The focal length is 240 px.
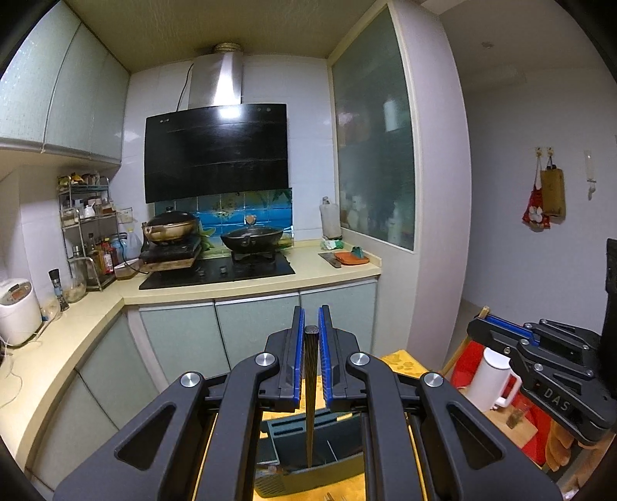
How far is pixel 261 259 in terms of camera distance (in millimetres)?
1250

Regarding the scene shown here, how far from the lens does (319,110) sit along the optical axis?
1364 mm

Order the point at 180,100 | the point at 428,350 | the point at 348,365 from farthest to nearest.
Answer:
the point at 180,100 > the point at 428,350 > the point at 348,365

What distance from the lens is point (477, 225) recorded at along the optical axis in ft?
5.957

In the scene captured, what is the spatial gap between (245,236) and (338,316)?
567 mm

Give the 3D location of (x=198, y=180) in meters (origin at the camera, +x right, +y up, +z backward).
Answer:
(-0.603, 0.415, -1.165)

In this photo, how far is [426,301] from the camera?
86.9cm

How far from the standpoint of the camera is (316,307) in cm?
104.9

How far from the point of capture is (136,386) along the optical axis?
0.735 metres

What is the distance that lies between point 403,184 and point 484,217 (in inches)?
59.37

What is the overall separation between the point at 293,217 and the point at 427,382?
1.467 meters

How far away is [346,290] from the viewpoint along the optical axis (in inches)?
42.11

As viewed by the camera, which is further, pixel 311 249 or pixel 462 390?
pixel 311 249

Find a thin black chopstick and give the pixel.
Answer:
[311, 393]

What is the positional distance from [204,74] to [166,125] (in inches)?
15.49

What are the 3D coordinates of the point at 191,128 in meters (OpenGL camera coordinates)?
(-0.647, 0.712, -1.071)

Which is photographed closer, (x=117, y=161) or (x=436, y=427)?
(x=436, y=427)

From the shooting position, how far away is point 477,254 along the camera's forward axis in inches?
73.18
